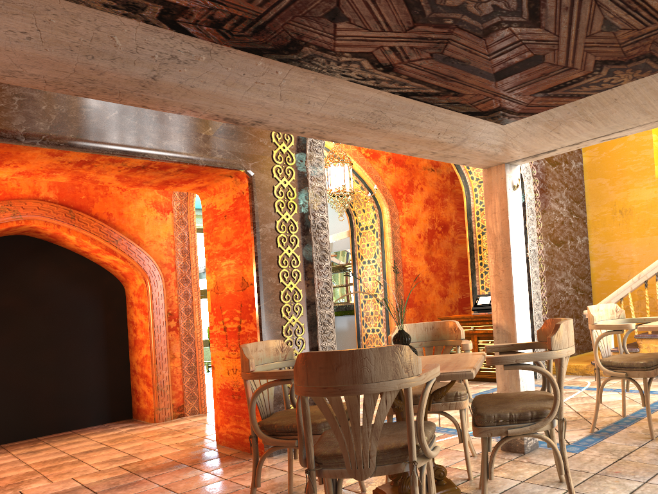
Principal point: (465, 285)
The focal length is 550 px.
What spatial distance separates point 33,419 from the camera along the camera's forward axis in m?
7.05

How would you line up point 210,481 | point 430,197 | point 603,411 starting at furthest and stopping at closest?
point 430,197 > point 603,411 > point 210,481

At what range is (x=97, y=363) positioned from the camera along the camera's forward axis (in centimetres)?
761

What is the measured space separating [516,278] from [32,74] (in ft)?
11.1

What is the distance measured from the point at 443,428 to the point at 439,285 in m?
6.02

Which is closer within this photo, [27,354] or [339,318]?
[27,354]

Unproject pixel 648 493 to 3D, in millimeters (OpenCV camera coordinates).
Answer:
(1235, 1338, 3546)

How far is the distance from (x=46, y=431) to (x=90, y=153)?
480 cm

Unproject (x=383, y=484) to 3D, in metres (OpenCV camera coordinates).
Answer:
(-0.51, 1.37, 3.78)

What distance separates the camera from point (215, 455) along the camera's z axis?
214 inches

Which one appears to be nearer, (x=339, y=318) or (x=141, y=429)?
(x=141, y=429)

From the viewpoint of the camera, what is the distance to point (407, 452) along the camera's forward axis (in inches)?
106

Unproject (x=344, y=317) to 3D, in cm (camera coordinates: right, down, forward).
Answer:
(-265, 71, 1254)

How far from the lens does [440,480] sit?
369cm

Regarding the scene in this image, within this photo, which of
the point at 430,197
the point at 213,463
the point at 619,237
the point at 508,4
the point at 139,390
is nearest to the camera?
the point at 508,4

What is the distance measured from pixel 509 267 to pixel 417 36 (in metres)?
2.47

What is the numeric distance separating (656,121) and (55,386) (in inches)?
312

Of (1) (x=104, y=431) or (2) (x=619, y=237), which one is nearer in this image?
(1) (x=104, y=431)

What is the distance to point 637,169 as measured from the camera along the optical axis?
930 cm

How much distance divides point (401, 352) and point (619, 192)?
7.77m

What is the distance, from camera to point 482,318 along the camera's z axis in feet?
27.8

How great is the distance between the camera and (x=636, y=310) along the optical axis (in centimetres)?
940

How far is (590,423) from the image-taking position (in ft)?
17.9
